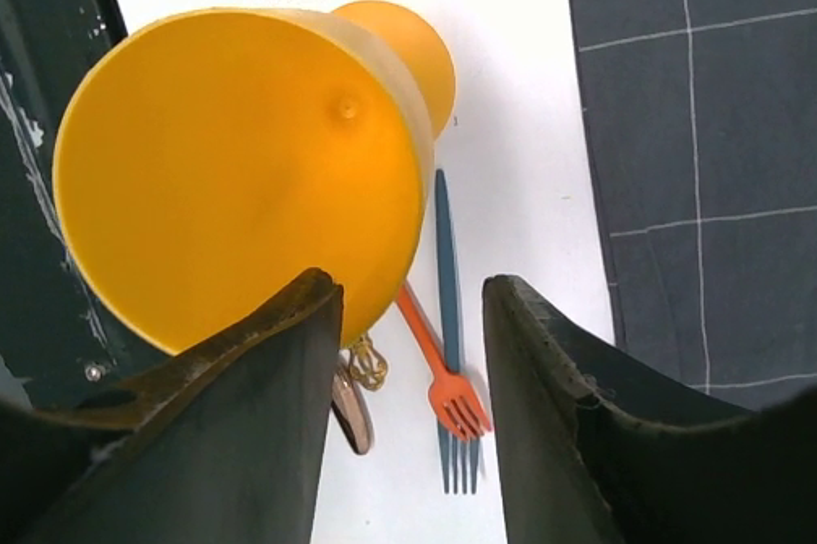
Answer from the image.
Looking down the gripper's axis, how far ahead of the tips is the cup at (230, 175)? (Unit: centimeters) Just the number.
3.9
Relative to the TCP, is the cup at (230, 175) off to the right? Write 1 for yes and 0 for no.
0
